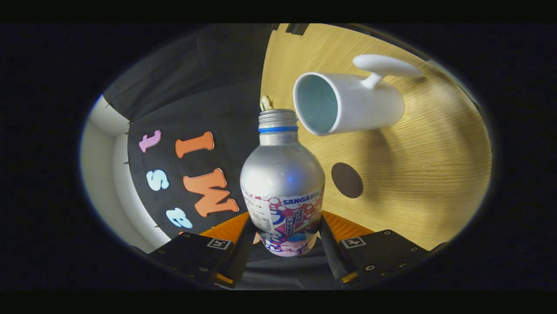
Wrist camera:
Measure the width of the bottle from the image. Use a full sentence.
Width-wise, the bottle comes in at 5.9cm.

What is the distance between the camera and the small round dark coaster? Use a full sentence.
From where the picture was taken, the small round dark coaster is about 20.4cm away.

